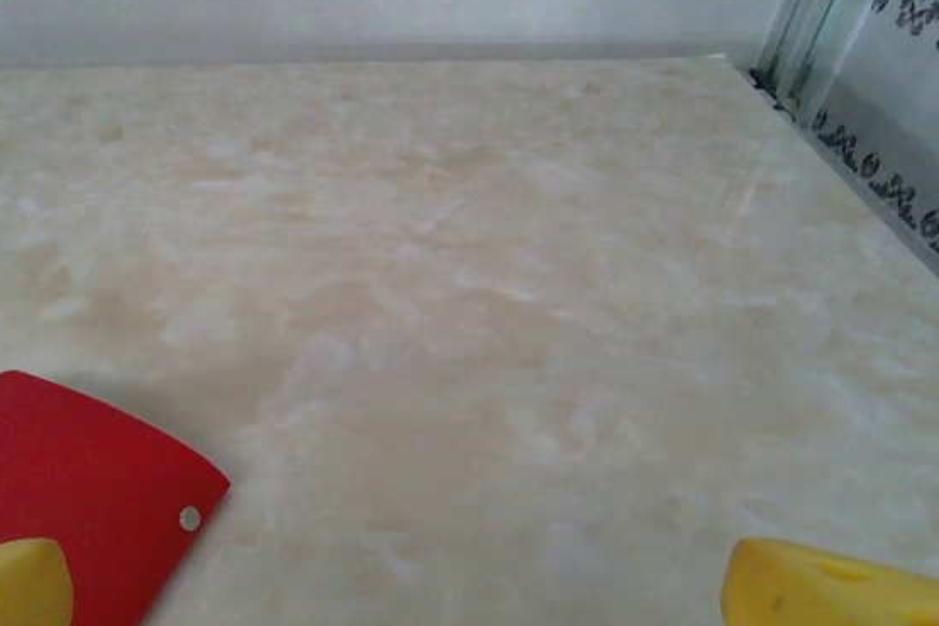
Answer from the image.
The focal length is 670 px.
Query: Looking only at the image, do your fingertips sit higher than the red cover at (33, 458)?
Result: no
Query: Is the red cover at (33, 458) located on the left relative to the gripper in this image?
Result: yes
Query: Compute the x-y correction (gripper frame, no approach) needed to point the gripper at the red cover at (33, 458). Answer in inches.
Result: left 4.0 in and down 1.7 in
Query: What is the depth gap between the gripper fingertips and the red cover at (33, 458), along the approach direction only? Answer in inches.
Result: 3.2 in
